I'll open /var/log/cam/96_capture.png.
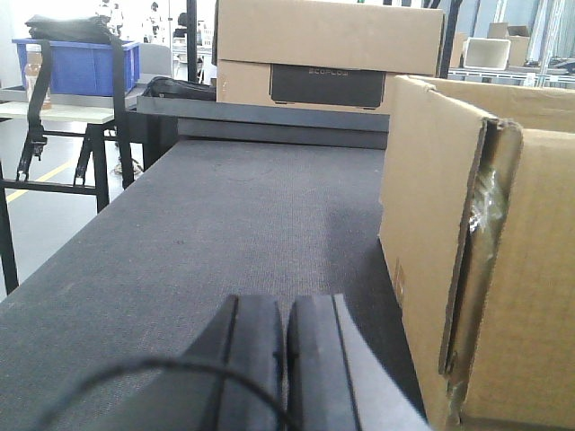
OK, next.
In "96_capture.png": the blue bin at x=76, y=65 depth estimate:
127.8 cm
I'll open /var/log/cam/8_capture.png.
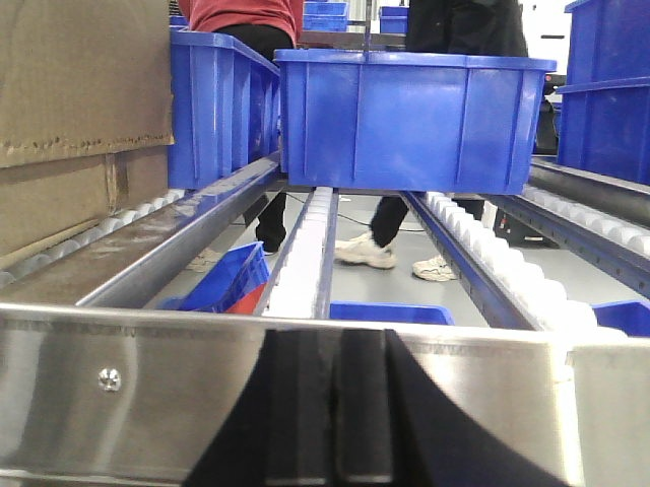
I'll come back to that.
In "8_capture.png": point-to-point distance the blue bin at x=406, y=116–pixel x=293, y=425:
61.1 cm
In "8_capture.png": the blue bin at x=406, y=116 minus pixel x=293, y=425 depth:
57.5 cm
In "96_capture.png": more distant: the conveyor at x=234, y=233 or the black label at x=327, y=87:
the black label
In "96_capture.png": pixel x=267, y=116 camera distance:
93.2 cm
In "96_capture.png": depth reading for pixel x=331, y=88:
93.4 cm
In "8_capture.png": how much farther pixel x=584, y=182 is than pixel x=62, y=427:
52.8 cm
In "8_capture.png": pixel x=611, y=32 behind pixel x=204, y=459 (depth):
75.9 cm
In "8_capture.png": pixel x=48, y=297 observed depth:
23.3 cm
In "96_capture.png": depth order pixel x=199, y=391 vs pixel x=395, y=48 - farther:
pixel x=395, y=48
